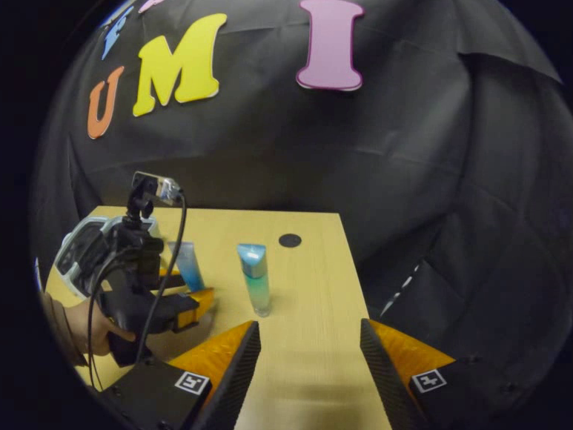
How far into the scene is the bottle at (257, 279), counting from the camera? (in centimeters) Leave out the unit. 31.2
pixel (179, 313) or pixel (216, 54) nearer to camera pixel (179, 313)
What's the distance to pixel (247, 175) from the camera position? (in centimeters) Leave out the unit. 64.6
